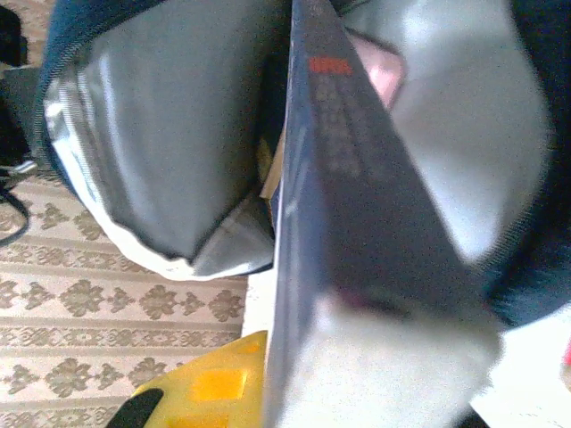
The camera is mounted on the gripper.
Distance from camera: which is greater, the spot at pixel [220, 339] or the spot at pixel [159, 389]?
the spot at pixel [220, 339]

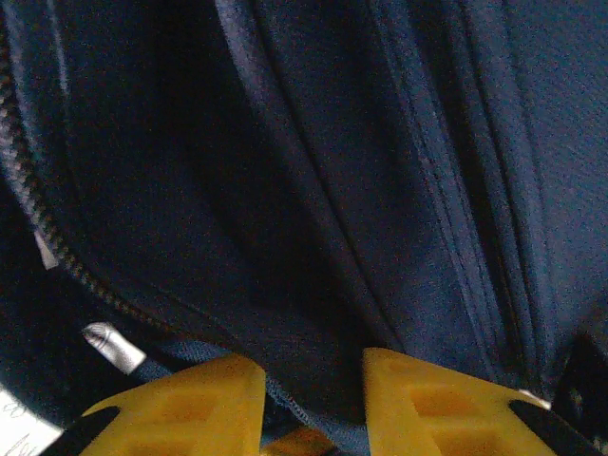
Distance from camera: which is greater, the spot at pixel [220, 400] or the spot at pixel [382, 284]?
the spot at pixel [382, 284]

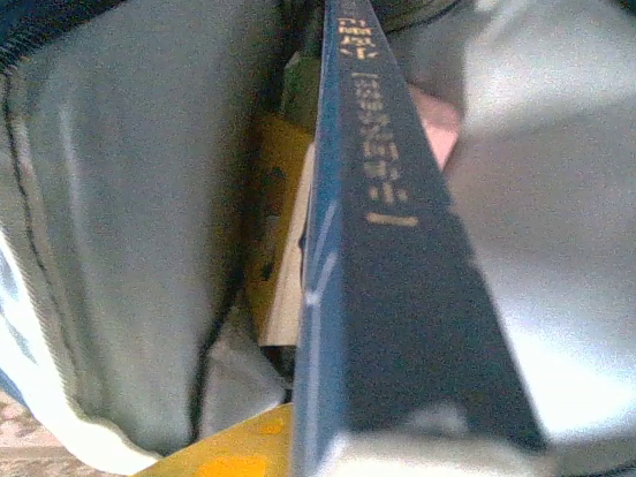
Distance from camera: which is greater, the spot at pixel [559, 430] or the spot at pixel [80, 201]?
the spot at pixel [559, 430]

